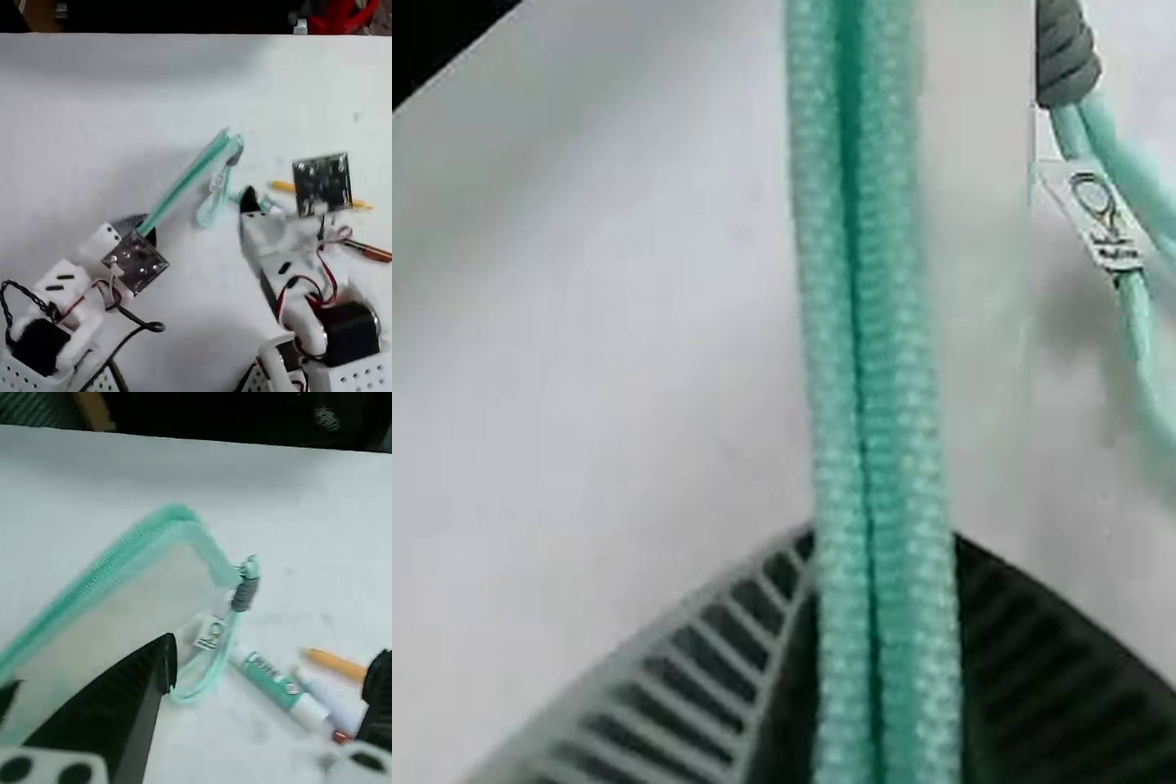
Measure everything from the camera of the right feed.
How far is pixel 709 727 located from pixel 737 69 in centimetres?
32.3

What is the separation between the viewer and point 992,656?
0.107m

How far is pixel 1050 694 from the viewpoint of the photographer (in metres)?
0.102

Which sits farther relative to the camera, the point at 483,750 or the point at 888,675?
the point at 483,750

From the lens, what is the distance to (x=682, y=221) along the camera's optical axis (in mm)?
369

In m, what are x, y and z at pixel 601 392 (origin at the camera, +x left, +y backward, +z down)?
(0.048, -0.345, 0.000)

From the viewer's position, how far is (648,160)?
0.392m

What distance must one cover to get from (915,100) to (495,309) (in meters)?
0.301

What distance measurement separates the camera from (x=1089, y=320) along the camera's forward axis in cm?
27.6

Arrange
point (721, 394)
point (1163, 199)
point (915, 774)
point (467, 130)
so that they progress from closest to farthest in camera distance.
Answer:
point (915, 774) → point (1163, 199) → point (721, 394) → point (467, 130)

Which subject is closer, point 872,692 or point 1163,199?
point 872,692

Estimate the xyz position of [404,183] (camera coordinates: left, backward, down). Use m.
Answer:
(0.132, -0.454, -0.074)

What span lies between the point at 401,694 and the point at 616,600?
61 mm

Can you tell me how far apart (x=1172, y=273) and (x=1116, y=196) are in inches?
0.83

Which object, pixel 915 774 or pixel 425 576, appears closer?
pixel 915 774

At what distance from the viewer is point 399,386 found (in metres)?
0.390

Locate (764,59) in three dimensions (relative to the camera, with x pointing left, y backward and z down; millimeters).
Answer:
(6, -393, -105)

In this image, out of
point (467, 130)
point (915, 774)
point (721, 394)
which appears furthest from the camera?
point (467, 130)

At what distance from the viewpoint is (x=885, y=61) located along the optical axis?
0.337 ft

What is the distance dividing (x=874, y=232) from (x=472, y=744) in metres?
0.232

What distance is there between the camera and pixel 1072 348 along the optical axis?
27.4cm

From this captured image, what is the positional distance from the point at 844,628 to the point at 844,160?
4.0 cm

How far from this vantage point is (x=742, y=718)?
0.330ft
